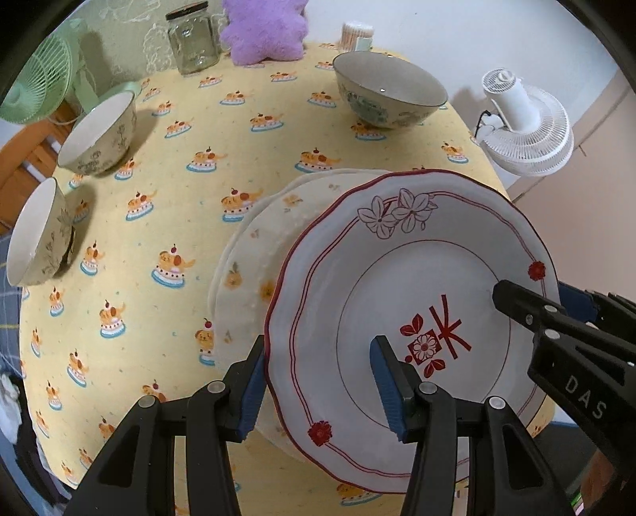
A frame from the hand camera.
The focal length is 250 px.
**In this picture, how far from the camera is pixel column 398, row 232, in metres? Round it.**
~0.12m

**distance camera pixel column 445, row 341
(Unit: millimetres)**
~125mm

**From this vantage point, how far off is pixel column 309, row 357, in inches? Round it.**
~4in

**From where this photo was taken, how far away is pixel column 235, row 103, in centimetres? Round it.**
~24cm

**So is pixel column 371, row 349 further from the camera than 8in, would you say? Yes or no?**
no

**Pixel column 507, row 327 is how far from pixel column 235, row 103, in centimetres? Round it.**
~36cm

